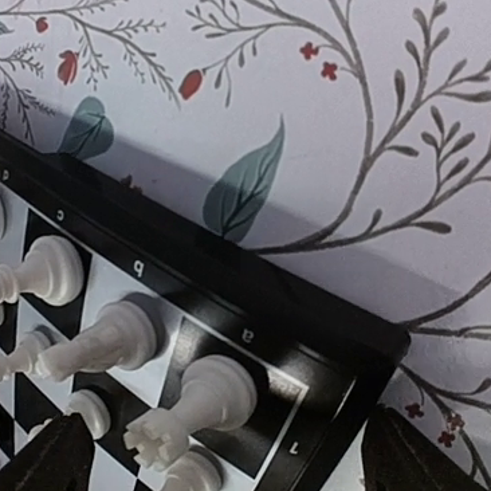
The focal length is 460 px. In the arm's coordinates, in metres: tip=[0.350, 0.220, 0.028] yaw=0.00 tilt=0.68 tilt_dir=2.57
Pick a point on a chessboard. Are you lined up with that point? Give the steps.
Chessboard: pixel (321, 357)
Where the gripper would land if lowered straight down: (227, 435)
Error right in the picture ~ 0.021 m
Error up in the picture ~ 0.024 m
Picture right, in the arm's axes = (cos(yaw), sin(yaw)) = (cos(0.00), sin(0.00)) = (1.000, 0.000)
Picture up, in the arm's axes = (-sin(yaw), cos(yaw)) = (0.000, 1.000)
Move = error right * picture right + error up * picture up = 0.021 * (1.000, 0.000) + 0.024 * (0.000, 1.000) = (0.021, 0.024) m
New position = tip + move = (0.350, 0.220) + (0.021, 0.024) = (0.371, 0.244) m
Length of the move = sqrt(0.021**2 + 0.024**2) = 0.032 m
Lined up (within 0.02 m)? 0.032 >= 0.02, so no
